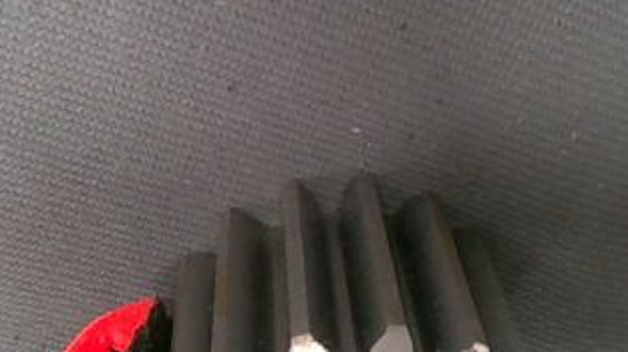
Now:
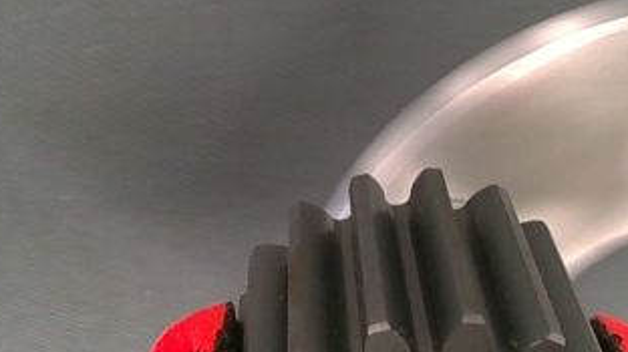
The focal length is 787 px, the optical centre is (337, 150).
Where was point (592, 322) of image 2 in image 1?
on the gripper
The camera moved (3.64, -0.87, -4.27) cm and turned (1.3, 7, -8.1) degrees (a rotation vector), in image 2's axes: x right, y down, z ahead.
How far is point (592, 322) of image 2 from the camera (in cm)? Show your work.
Same point in image 1: it moves with the camera, so can't triangulate
Depth ~ 8.5 cm
